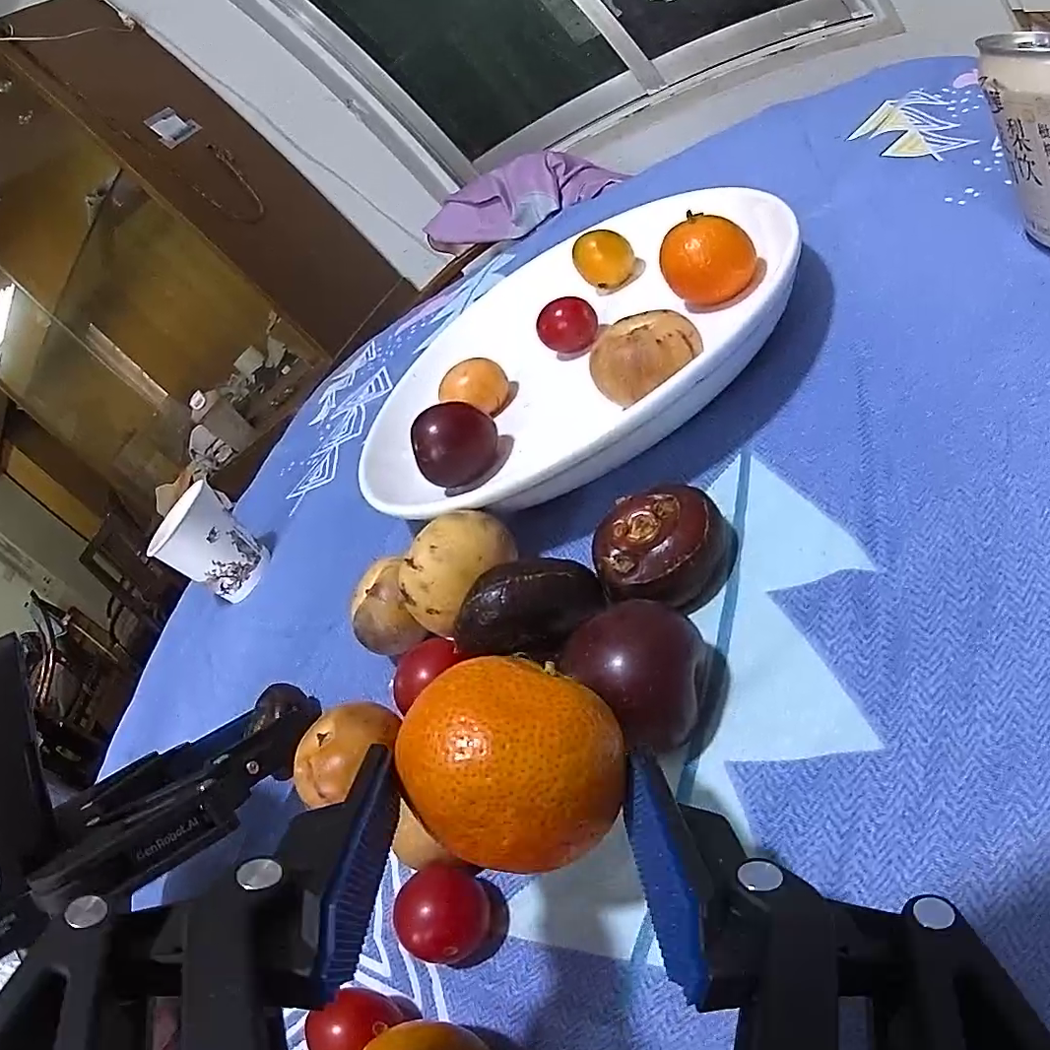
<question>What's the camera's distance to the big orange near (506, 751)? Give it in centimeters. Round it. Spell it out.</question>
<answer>Ten centimetres</answer>
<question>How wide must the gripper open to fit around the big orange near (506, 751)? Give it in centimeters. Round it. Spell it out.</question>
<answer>Four centimetres</answer>
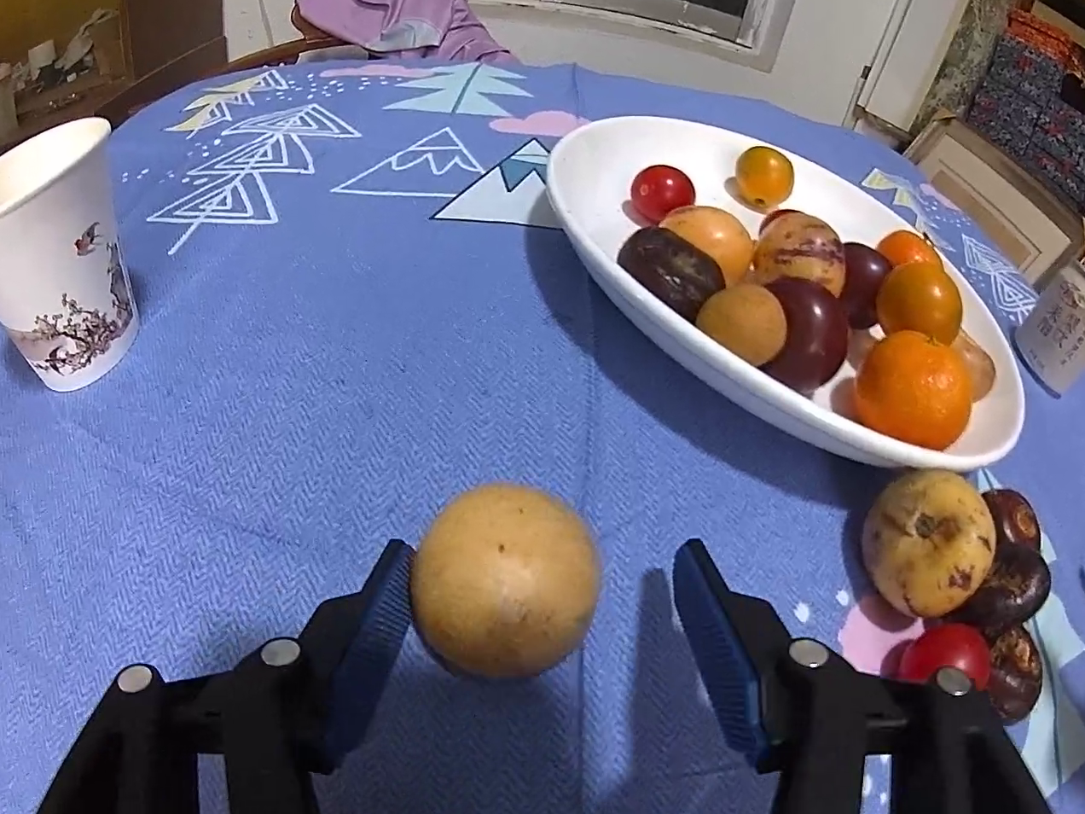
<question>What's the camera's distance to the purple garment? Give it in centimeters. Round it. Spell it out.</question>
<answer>Seventy-three centimetres</answer>
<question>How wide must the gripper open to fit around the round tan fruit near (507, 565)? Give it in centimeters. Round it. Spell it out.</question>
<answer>Four centimetres</answer>
